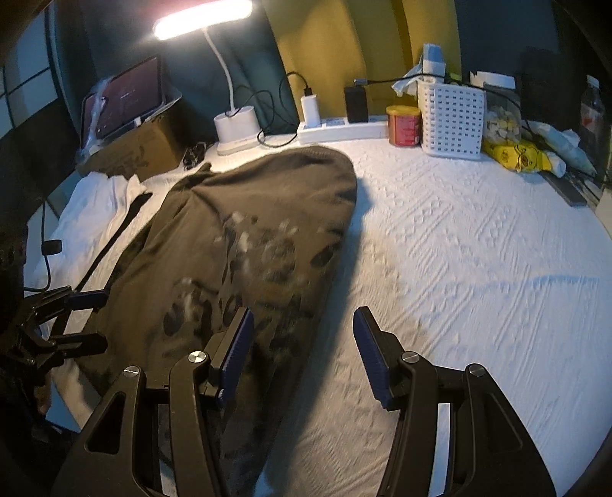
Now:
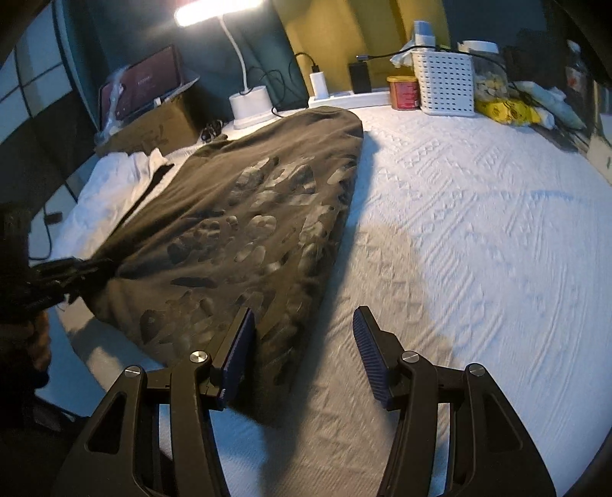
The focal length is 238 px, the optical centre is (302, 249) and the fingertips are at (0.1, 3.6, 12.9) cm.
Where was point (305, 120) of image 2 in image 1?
[293, 161]
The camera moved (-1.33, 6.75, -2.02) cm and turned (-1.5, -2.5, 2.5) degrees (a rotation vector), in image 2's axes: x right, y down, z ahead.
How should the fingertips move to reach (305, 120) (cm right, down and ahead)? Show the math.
Match in image 1: (293, 161)
Lens distortion: too large to triangulate
Depth by eye ≈ 29.0 cm
Right of the camera ≈ 0.3 cm
Down from the camera ≈ -17.7 cm
Offset = (right, down, depth) − fingertips = (0.3, -17.7, 29.0) − (0.1, 3.6, 12.9) = (0.2, -21.3, 16.1) cm
Would closing now pinch that exact spot? no
